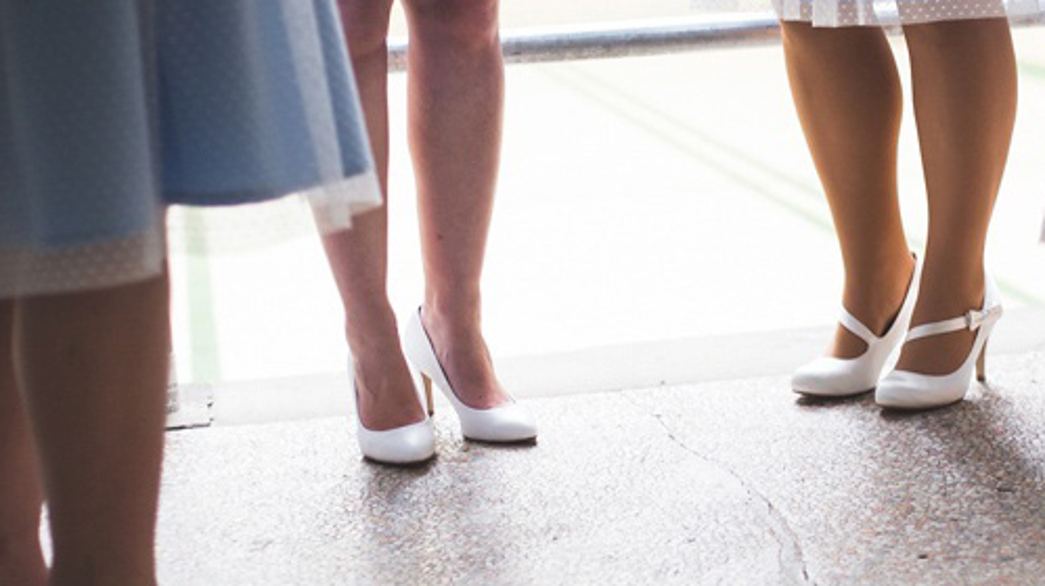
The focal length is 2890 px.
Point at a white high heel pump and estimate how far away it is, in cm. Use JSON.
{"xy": [868, 361], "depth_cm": 324.0}
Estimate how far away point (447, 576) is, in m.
2.743
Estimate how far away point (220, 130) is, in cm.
228.9
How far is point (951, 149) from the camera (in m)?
3.165
